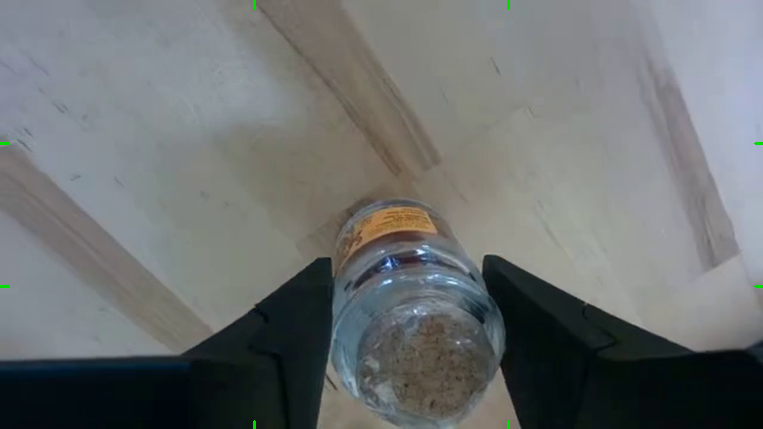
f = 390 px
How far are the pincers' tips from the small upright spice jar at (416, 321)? The gap is 3.4 cm.
